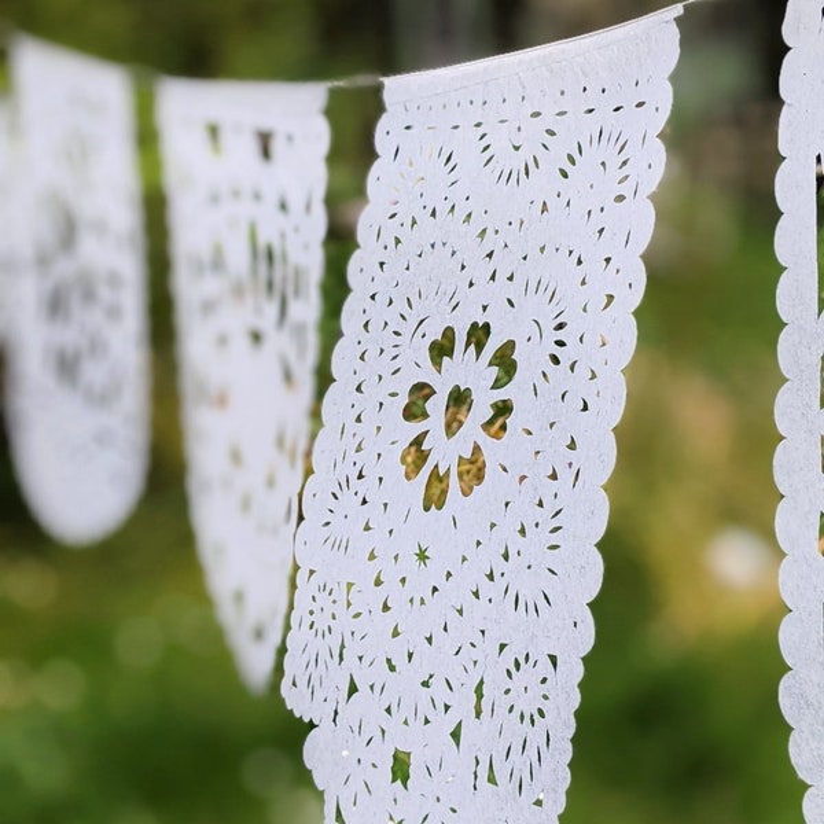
Input: How long is the decorative paper panel at x=77, y=294, measured along its longest visible side? Report lengths in meters. Digits only.
Output: 0.240
